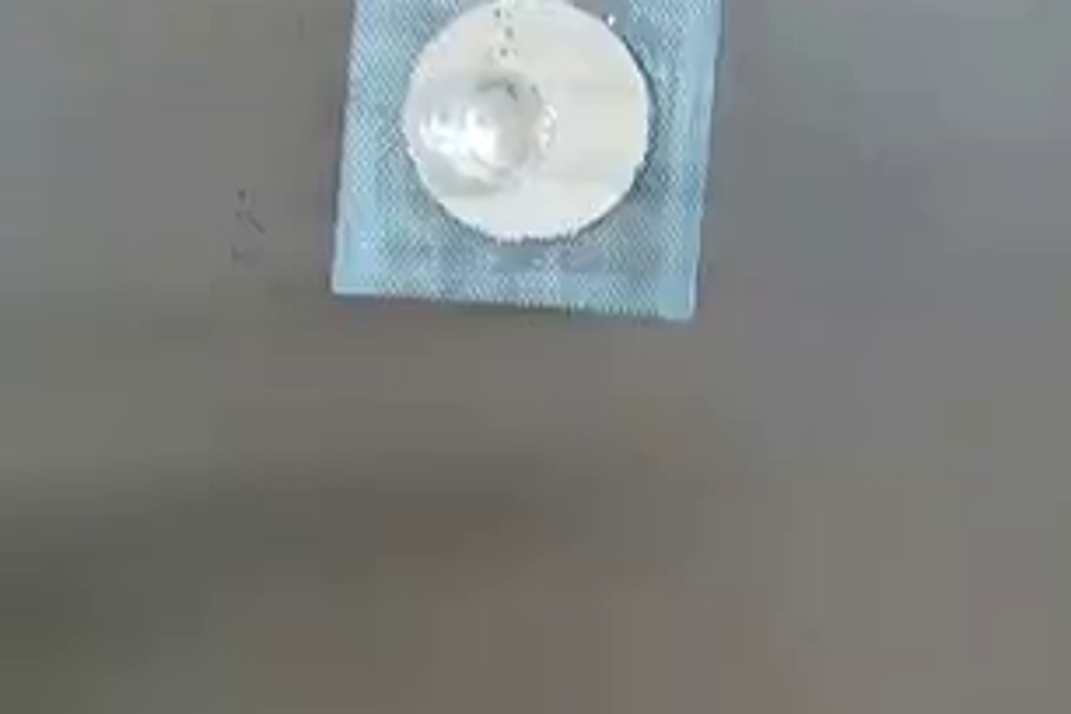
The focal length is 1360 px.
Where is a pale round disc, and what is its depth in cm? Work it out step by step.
Pixel: (530, 99)
Edges: (404, 119), (649, 119)
Size in pixels = 649 - 404 = 245 px
Actual size ≈ 8.3 cm
Distance = focal length * actual size / size in pixels = 1360 * 8.3 / 245 = 46.1 cm
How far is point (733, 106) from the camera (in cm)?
58.4
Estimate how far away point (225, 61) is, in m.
0.587
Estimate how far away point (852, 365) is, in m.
0.595
